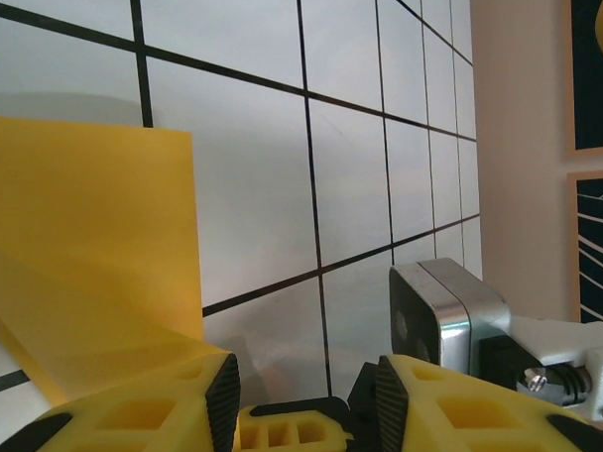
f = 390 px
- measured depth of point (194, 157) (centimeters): 15.6
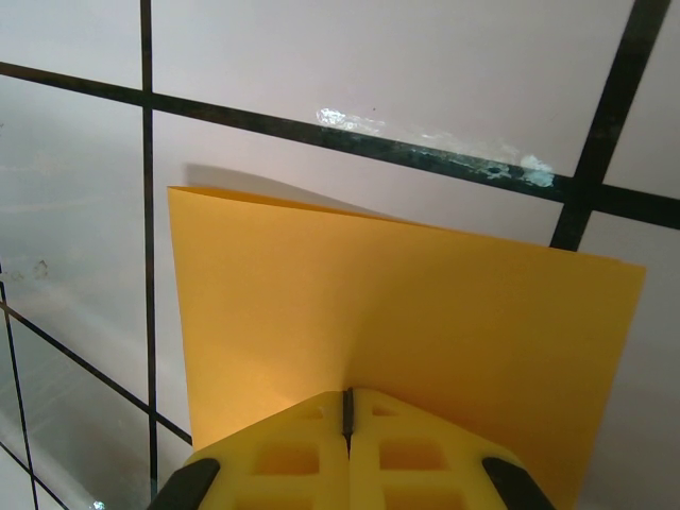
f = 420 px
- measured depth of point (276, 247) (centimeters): 9.0
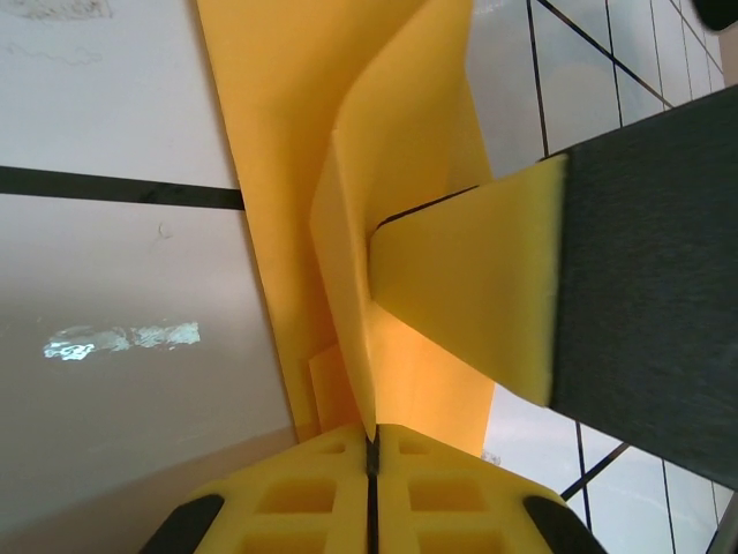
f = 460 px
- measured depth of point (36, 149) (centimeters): 6.7
